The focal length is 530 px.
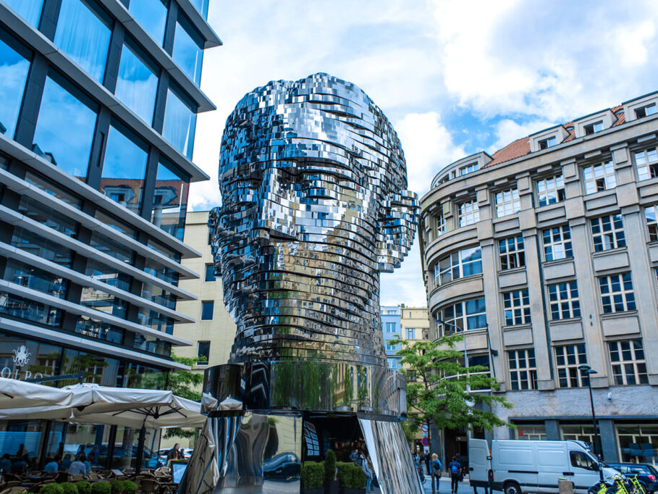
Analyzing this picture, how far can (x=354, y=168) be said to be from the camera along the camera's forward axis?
7555mm

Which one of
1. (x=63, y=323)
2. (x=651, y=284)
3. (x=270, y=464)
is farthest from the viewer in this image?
(x=651, y=284)

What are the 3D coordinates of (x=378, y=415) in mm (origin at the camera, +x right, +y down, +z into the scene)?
(629, 2122, 6640)

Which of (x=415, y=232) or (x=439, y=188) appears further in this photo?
(x=439, y=188)

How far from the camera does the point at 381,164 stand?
803cm

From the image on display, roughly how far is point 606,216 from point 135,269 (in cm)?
2976

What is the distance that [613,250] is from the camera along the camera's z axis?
33.7m

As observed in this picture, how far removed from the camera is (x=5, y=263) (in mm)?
15595

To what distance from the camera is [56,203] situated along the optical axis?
1700cm

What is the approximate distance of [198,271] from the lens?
129 feet

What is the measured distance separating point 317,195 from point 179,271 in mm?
18632

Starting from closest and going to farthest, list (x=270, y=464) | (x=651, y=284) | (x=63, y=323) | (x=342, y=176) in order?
1. (x=270, y=464)
2. (x=342, y=176)
3. (x=63, y=323)
4. (x=651, y=284)

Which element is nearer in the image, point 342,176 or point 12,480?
point 342,176

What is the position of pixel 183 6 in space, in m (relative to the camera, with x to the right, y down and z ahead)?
(-7.08, -11.67, 25.51)

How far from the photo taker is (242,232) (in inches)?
287

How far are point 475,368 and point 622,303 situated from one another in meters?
12.6

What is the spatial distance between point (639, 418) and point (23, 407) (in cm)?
3213

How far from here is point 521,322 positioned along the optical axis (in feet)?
121

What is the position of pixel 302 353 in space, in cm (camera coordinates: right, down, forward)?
(-33, 131, 649)

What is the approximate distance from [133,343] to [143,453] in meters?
6.03

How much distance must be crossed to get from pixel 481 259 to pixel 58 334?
100 ft

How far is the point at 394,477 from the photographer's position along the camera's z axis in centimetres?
629

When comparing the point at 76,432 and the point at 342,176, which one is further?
the point at 76,432
